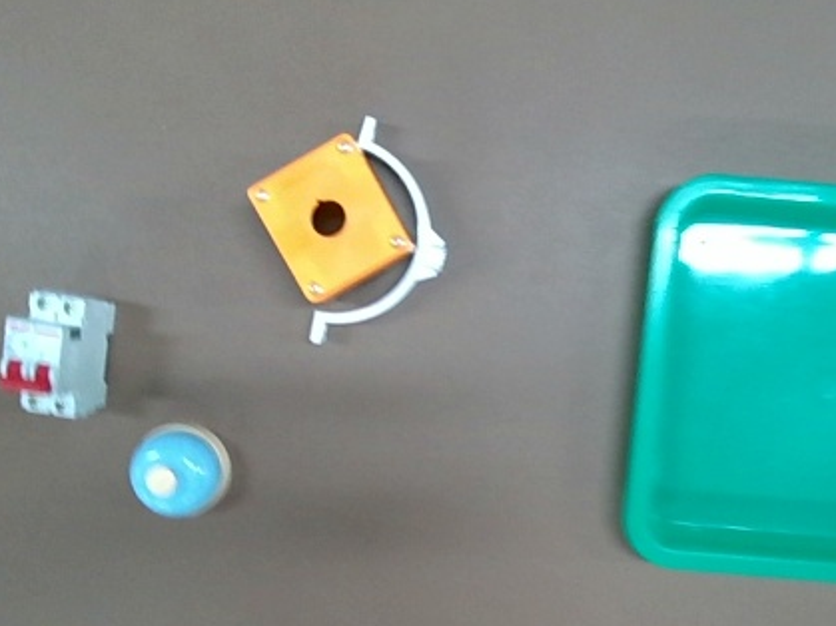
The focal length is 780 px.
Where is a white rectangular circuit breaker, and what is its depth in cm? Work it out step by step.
Pixel: (54, 349)
Opposite edges: (49, 414), (63, 293)
Size in pixels = √((63 − 49)² + (414 − 293)²) = 122 px
Actual size ≈ 7.8 cm
Distance from the camera = focal length × actual size ÷ size in pixels = 780 × 7.8 ÷ 122 = 49.9 cm
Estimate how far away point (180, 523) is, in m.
0.552
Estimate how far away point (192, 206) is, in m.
0.521
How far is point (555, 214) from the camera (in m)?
0.519
